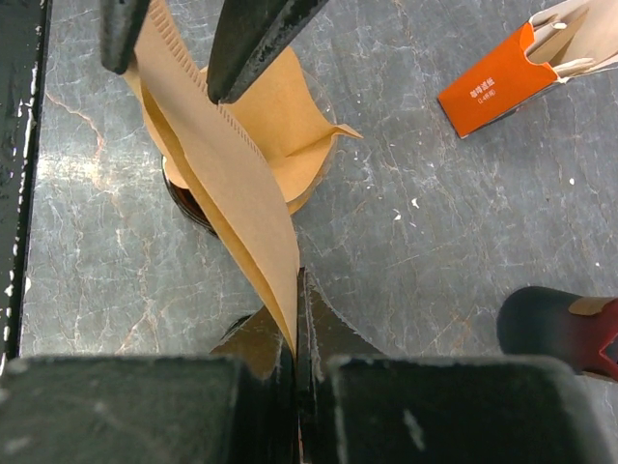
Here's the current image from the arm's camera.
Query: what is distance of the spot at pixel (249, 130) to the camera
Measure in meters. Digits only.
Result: 0.280
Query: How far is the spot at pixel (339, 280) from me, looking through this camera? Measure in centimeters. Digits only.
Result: 39.9
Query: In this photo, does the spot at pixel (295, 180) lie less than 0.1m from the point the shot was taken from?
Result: no
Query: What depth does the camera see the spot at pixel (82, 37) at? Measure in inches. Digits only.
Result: 14.6
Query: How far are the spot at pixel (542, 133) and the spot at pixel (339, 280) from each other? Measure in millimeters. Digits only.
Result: 298
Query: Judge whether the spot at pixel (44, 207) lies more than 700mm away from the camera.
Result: no
